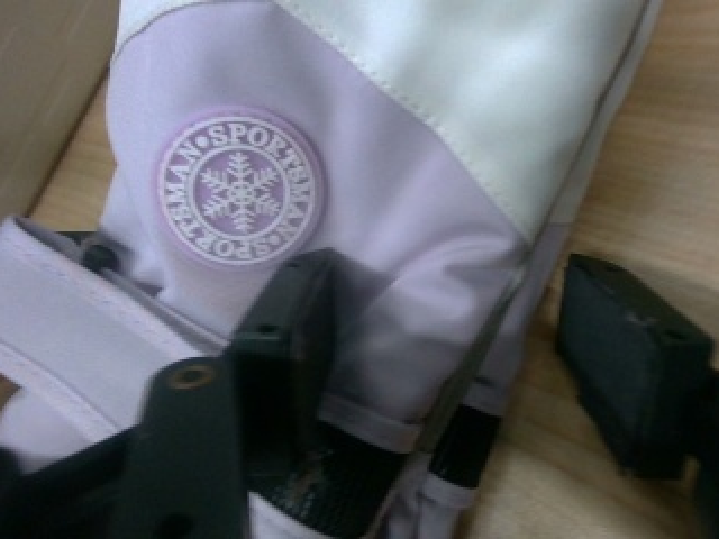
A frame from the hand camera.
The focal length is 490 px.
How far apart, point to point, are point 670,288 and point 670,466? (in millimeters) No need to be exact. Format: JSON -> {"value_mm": 46}
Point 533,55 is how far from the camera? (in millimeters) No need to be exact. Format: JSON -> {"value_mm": 79}
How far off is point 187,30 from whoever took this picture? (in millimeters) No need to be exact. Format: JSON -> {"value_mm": 86}
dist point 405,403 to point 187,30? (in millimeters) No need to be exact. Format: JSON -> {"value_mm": 75}
